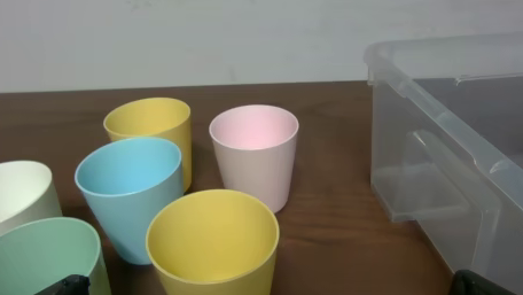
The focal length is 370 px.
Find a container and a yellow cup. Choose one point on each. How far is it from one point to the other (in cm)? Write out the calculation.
Container: at (479, 95), depth: about 35.2 cm
Yellow cup: at (215, 230), depth: about 25.2 cm
Gap in the image plane: about 26.3 cm
Depth gap = 35.2 - 25.2 = 10.0 cm
Distance = sqrt(gap in the image plane^2 + depth gap^2) = sqrt(26.3^2 + 10.0^2) = 28.1 cm
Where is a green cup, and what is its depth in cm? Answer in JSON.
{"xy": [48, 250], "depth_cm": 23.3}
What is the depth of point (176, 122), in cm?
36.4
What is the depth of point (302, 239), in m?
0.320
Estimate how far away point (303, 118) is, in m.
0.497
